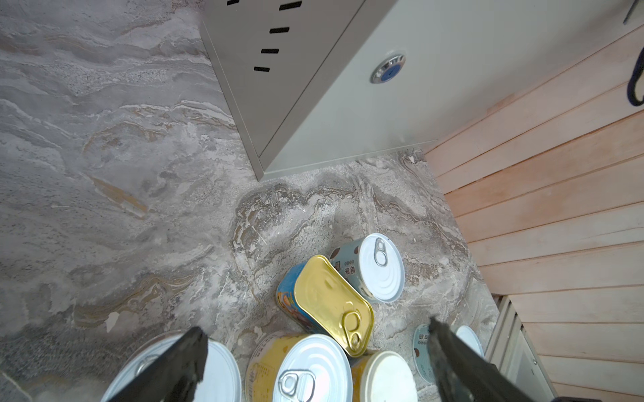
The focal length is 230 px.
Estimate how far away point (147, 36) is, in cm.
26.2
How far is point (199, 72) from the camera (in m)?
0.284
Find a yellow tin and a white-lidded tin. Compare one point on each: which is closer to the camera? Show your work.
Yellow tin: at (318, 297), depth ≈ 22.1 cm
White-lidded tin: at (367, 260), depth ≈ 25.7 cm
Compare the depths: 22.1 < 25.7
Closer to the camera: yellow tin
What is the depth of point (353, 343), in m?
0.225
